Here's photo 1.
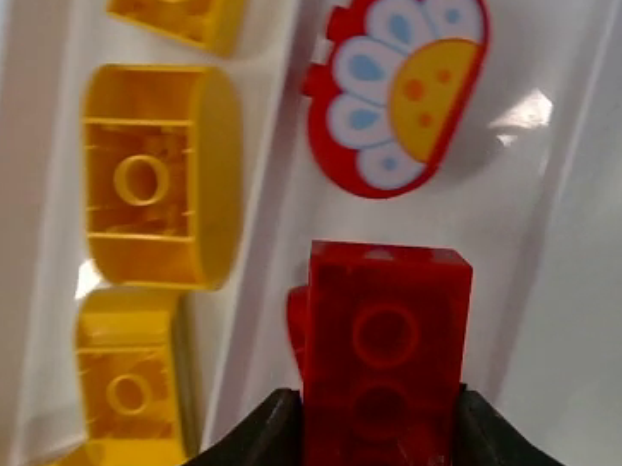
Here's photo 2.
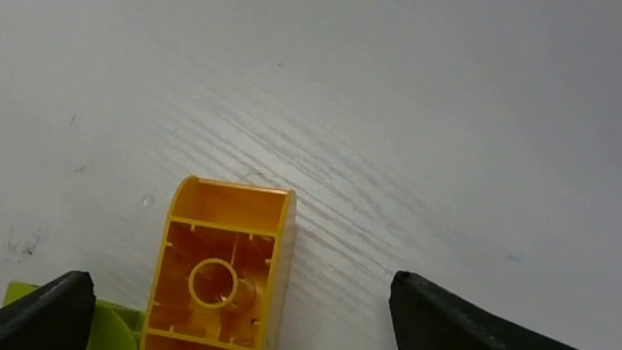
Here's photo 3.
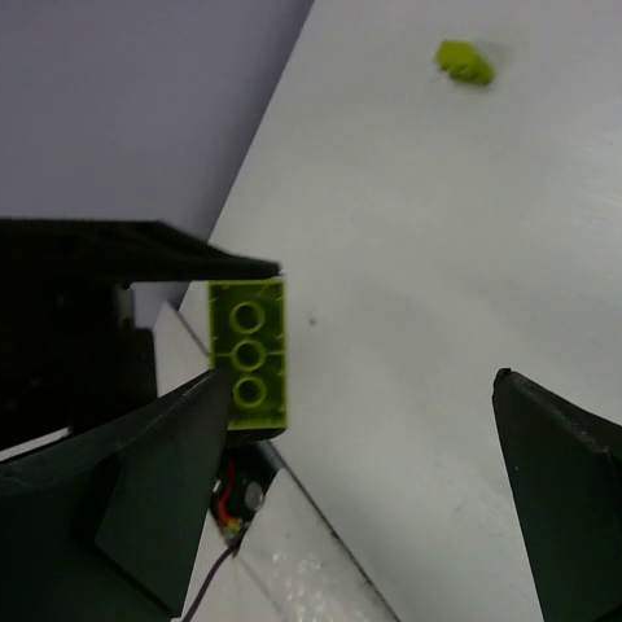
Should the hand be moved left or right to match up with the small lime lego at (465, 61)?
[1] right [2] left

1

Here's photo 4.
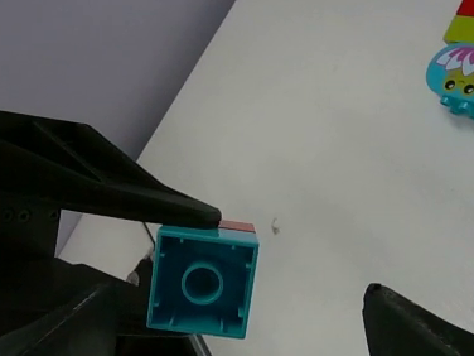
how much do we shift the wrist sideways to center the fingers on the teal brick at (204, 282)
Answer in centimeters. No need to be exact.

Left 1cm

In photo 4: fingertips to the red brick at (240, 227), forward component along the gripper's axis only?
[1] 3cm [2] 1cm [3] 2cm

1

